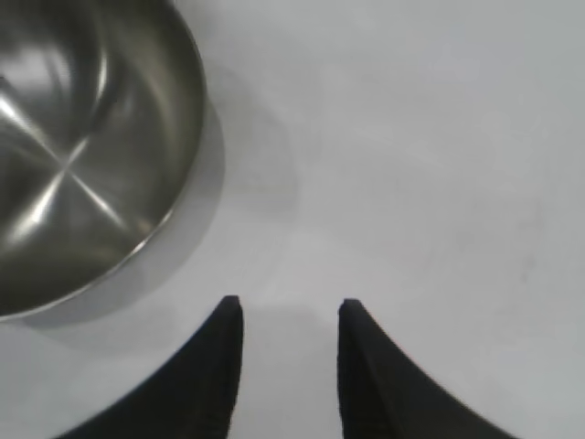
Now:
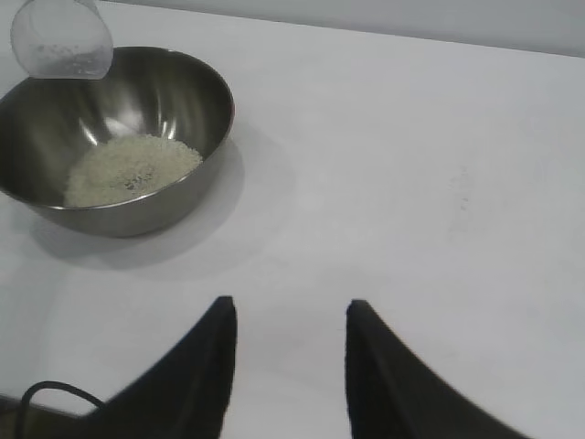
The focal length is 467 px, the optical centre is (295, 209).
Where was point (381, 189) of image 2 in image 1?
[393, 257]
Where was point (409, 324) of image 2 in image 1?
out of view
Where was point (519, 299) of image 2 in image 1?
out of view
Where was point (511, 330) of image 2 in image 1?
out of view
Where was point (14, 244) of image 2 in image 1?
out of view
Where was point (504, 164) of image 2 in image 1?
[568, 226]
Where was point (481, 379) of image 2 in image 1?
out of view
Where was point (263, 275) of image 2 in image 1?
hidden
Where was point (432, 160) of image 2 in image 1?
[471, 210]
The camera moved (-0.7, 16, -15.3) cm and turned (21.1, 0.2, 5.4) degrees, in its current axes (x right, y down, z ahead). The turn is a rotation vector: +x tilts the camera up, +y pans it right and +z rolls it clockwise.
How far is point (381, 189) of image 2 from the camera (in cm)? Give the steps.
Same point in image 1: (393, 257)
Lens distortion: small
Without the rotation = (393, 257) rotated by (-21.1, -0.2, -5.4) degrees = (415, 435)
Parallax in y = 435 - 189 = 246 px
Pixels from centre = 435 - 209 = 226 px
Depth = (focal length × move down - pixels from centre × move ahead) / parallax = (467 × 16 - 226 × (-15.3)) / 246 = (7472 - (-3457.8)) / 246 = 10929.8 / 246 = 44.4 cm
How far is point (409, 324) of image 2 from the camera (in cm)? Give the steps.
Same point in image 1: out of view, so can't triangulate
Estimated depth ≈ 35.4 cm
